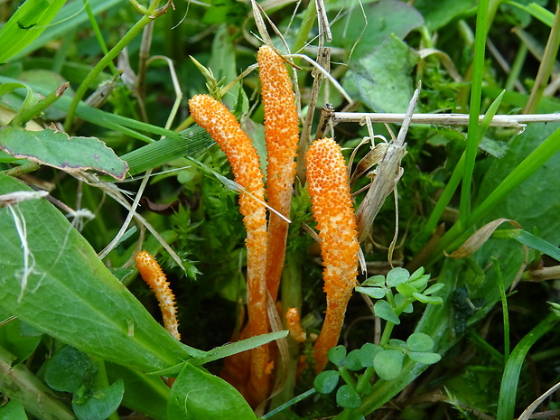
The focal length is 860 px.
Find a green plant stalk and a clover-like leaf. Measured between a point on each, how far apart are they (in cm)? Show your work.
Green plant stalk: at (103, 66), depth ~ 12.3 cm
Clover-like leaf: at (424, 358), depth ~ 10.6 cm
Gap across the image ~ 5.8 cm
Depth gap = 12.3 - 10.6 = 1.7 cm
Straight-line distance = sqrt(gap across the image**2 + depth gap**2) = sqrt(5.8**2 + 1.7**2) = 6.0 cm
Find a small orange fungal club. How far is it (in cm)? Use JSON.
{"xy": [251, 219], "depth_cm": 11.0}
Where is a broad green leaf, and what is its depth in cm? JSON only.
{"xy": [383, 77], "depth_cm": 14.5}
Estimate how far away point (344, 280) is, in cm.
11.0
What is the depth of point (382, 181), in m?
0.11
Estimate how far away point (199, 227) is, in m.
0.14
